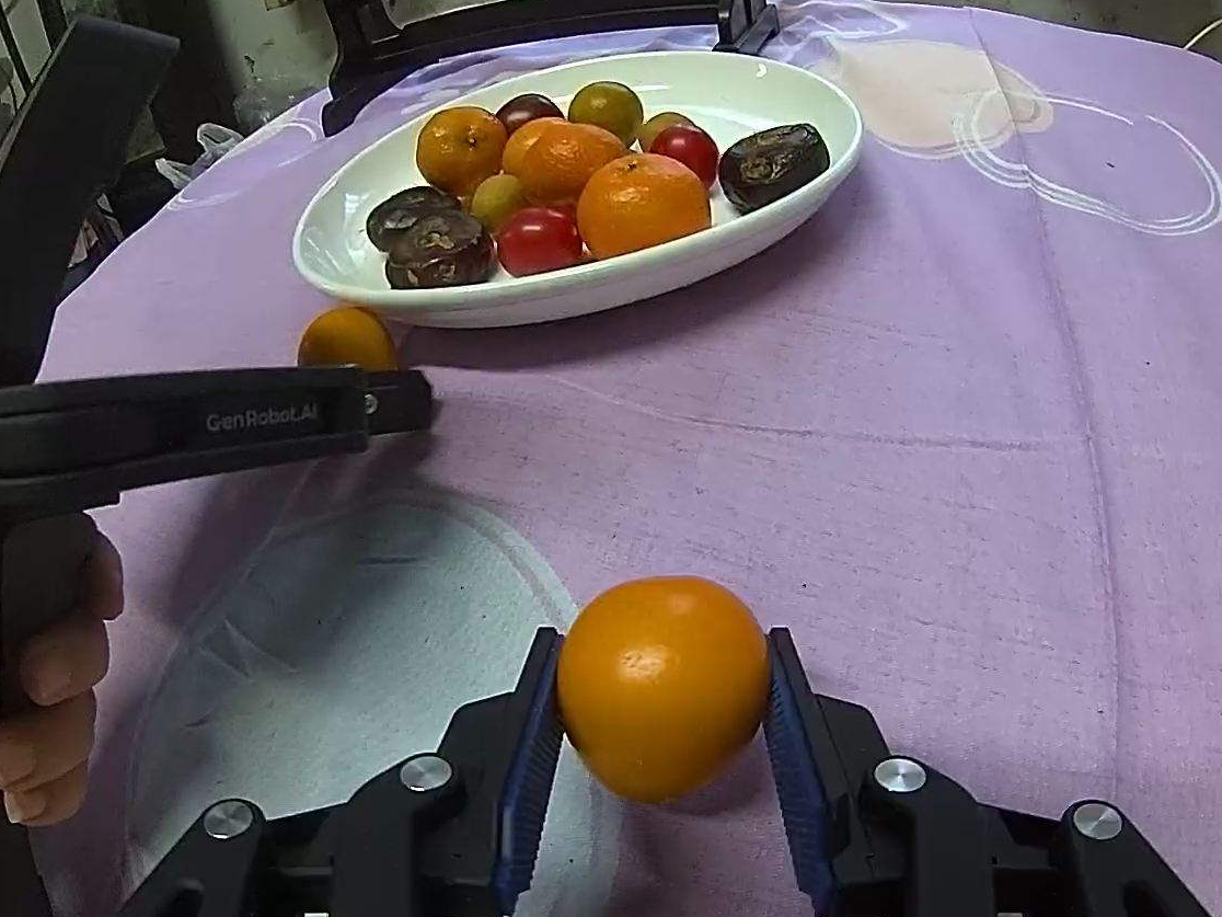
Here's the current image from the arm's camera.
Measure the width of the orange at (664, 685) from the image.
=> around 1.3 inches
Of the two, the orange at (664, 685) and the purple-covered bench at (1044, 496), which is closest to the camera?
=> the orange
